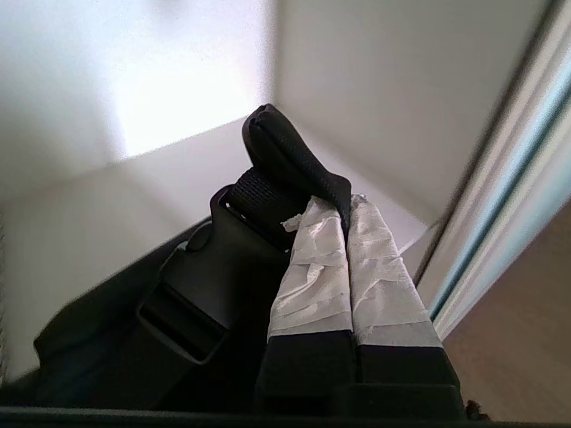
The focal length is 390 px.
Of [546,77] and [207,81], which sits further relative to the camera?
[207,81]

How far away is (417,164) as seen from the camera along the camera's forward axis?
67.8 centimetres

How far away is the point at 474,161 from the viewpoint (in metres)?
0.58

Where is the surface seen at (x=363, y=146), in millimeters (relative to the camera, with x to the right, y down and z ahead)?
(155, -135, 774)

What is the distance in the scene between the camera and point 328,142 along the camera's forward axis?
857 mm

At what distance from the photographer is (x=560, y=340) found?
1165 mm

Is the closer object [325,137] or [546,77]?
[546,77]

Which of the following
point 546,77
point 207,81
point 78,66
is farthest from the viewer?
point 207,81

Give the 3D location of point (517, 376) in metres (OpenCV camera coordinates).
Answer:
(0.652, 0.457, 1.056)

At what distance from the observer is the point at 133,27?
0.58 meters

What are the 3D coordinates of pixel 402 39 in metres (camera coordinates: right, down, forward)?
(0.181, -0.271, 0.598)

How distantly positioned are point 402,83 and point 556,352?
1014 mm

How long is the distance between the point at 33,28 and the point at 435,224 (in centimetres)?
67.2

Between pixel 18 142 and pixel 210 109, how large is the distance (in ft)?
1.01

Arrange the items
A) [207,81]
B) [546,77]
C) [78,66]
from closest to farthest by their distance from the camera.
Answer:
[546,77] → [78,66] → [207,81]

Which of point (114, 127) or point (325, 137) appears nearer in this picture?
point (114, 127)

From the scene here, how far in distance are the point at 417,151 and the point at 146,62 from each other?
46.7cm

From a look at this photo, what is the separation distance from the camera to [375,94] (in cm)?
69.0

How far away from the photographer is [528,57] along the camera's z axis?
1.509ft

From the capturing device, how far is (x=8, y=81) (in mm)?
519

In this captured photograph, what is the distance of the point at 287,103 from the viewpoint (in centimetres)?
89.4

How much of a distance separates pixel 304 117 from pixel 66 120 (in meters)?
0.47

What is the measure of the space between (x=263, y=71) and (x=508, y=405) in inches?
40.52
